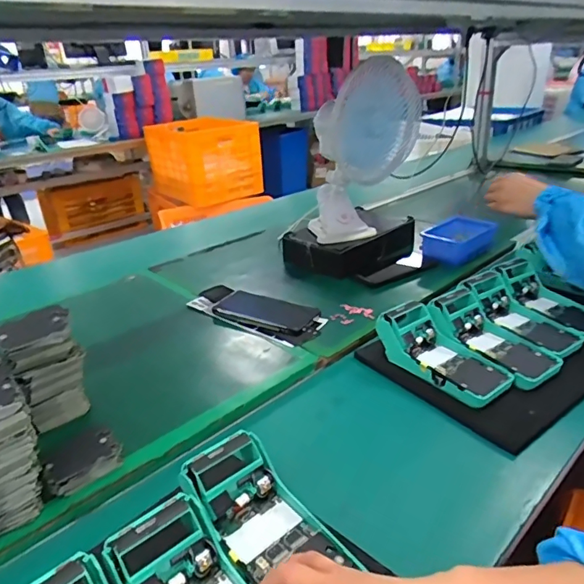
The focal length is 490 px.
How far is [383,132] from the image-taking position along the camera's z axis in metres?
0.847

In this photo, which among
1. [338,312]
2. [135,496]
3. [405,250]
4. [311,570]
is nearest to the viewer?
[311,570]

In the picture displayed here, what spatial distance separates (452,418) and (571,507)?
14.55 inches

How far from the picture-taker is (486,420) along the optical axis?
1.812 ft

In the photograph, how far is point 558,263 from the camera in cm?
73.0

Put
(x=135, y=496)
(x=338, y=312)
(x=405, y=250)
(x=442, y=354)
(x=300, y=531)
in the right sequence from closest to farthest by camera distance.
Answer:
(x=300, y=531) → (x=135, y=496) → (x=442, y=354) → (x=338, y=312) → (x=405, y=250)

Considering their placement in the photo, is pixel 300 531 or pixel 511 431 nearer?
pixel 300 531

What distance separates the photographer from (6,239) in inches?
71.15

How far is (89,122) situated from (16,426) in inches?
101.66

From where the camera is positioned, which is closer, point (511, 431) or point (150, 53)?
point (511, 431)

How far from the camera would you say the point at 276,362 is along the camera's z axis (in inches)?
26.66

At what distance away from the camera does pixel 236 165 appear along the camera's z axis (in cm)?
241.2

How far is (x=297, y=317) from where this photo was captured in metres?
0.793

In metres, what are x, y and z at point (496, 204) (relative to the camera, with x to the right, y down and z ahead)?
(0.350, -0.149, 0.832)

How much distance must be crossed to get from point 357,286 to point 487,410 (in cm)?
33.7

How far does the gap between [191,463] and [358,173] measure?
0.605 metres

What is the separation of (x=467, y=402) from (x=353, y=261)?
44.0 centimetres

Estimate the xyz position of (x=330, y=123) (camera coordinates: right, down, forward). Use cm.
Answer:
(6.6, -29.1, 83.8)

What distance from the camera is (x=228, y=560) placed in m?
0.386

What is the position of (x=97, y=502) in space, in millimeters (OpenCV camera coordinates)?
(-194, 210, 486)

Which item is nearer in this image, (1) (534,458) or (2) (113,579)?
(2) (113,579)

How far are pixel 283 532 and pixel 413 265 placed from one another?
57.1 cm

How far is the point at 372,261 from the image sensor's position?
38.45 inches
